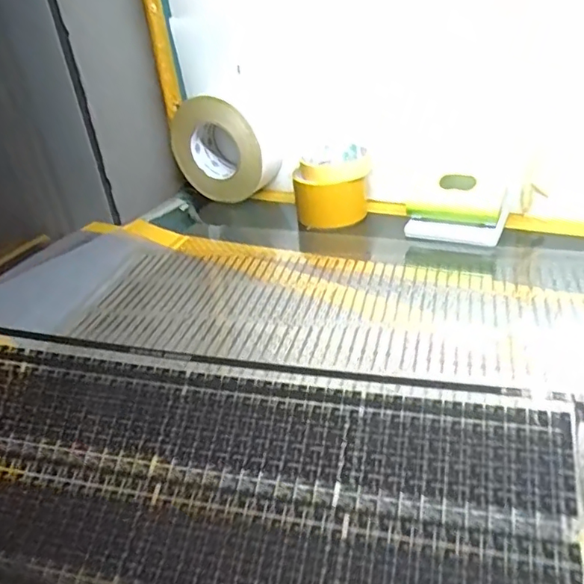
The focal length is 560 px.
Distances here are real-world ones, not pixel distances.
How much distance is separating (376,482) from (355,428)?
0.029 metres

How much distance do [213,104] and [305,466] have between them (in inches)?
21.08

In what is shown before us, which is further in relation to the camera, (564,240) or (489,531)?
(564,240)

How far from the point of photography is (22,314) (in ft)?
1.842

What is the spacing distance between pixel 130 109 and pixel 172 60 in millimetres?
265

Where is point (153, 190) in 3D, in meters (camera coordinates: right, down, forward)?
(-0.267, -0.195, 1.079)

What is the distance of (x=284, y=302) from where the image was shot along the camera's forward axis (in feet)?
1.730

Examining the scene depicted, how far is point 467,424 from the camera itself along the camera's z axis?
0.277 metres

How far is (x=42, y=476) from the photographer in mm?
312

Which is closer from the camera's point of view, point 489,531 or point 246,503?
point 489,531

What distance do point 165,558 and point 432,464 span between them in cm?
13.9

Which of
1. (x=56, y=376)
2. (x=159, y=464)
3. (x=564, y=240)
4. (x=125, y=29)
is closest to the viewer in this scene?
(x=159, y=464)

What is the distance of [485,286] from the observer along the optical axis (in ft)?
1.670

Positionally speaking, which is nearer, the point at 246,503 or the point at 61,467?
the point at 246,503

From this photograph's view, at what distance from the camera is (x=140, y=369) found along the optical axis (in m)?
0.328

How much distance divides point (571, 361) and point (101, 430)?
1.076ft

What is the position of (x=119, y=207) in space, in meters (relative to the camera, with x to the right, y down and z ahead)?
(-0.332, -0.164, 1.080)

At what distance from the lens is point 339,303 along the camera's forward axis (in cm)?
51.5

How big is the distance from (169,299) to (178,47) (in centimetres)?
37.8

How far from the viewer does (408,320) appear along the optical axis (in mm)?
477

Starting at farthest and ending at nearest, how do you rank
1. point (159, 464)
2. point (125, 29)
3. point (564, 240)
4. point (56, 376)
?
point (125, 29)
point (564, 240)
point (56, 376)
point (159, 464)

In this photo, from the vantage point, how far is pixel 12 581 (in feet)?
0.948

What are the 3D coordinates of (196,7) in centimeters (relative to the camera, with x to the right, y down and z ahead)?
(-12.3, -36.7, 72.1)
